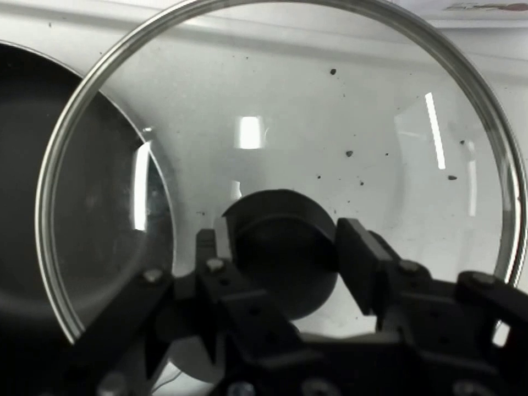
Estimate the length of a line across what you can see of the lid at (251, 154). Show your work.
Physical size ~ 23.8 cm
Opposite edges: (40, 182), (507, 122)
Size in pixels = sqrt((507 - 40)**2 + (182 - 122)**2) = 471 px
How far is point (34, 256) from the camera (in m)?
0.378
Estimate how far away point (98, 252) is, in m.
0.374
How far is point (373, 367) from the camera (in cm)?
8.8
